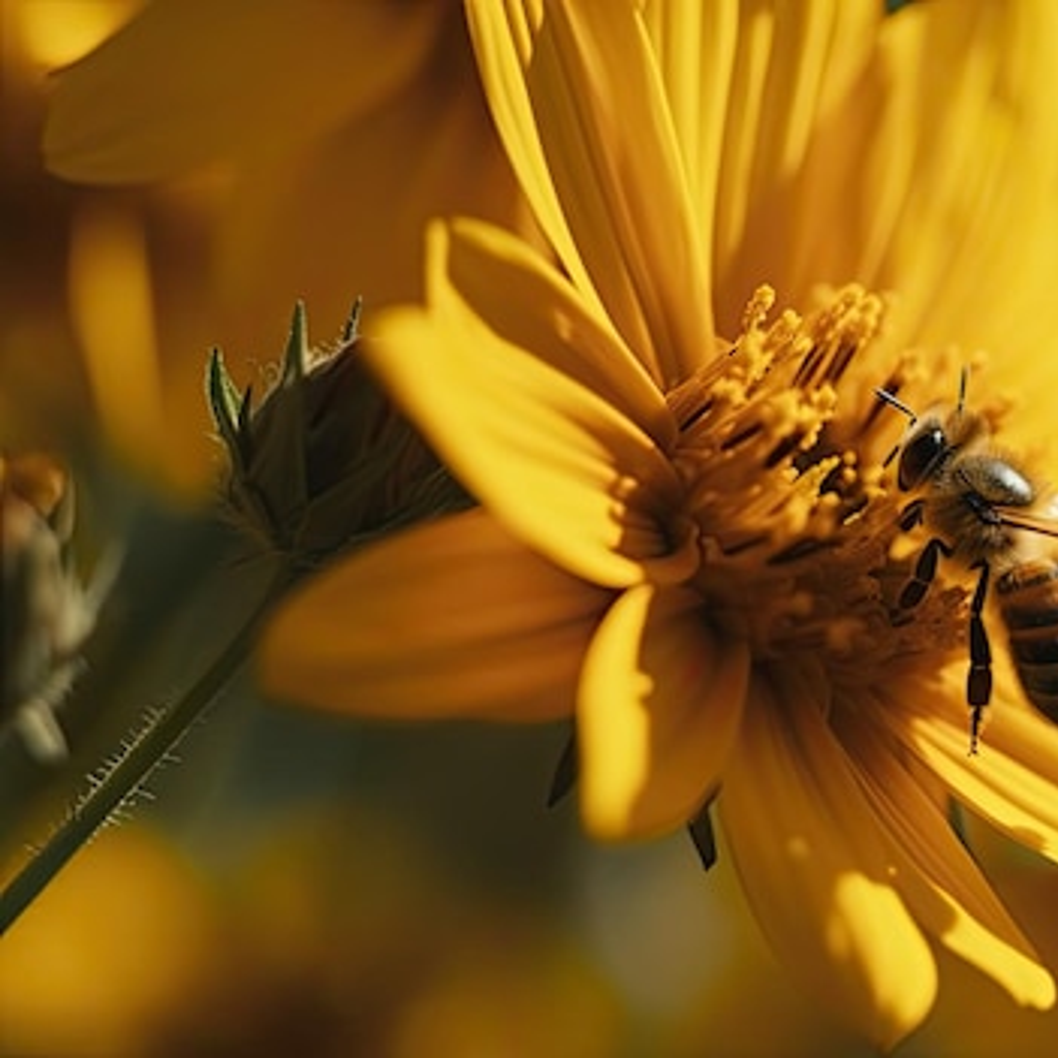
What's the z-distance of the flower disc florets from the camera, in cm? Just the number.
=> 18
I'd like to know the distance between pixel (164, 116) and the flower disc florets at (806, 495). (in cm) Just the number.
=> 3
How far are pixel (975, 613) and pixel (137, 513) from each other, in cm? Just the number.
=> 4
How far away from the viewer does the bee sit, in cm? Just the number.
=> 18
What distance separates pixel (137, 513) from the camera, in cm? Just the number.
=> 19
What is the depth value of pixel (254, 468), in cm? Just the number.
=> 16
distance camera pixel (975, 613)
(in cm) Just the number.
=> 18
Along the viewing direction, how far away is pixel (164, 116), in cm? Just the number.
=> 17
